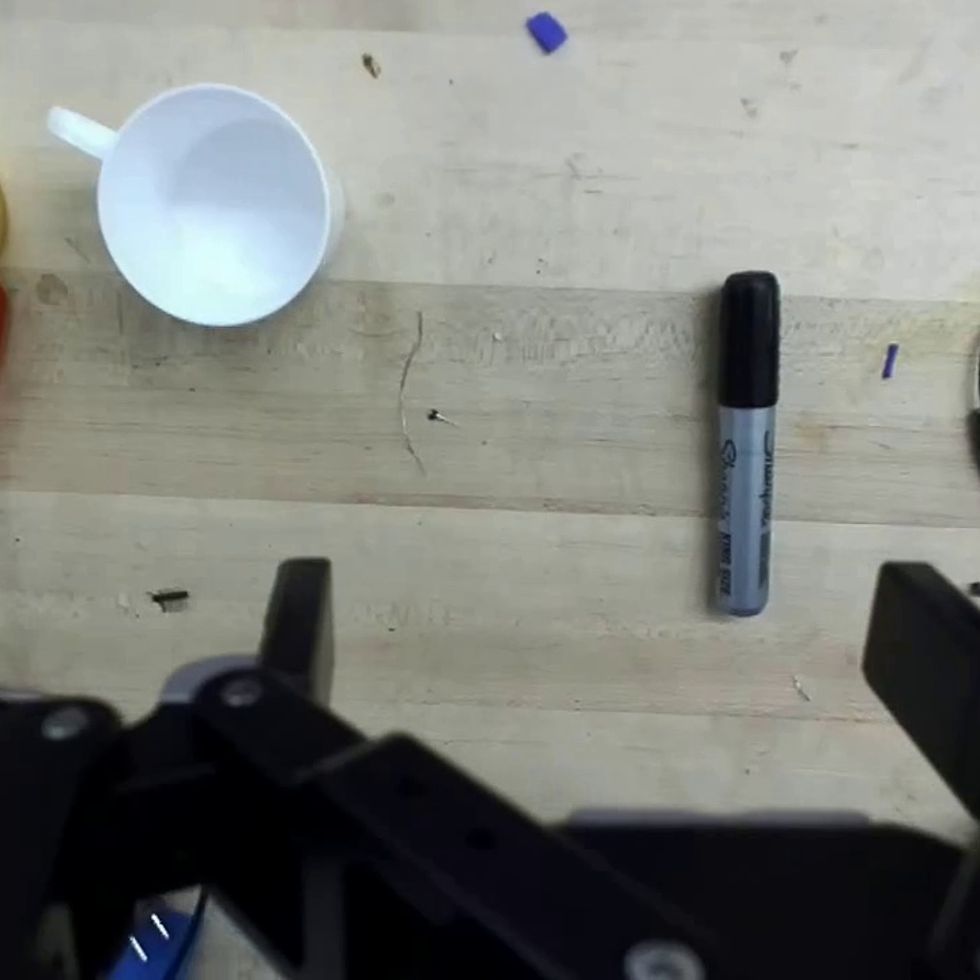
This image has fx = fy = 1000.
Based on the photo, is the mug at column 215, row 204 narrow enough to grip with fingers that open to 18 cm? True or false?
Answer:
True
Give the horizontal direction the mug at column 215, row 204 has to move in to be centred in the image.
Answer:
Right
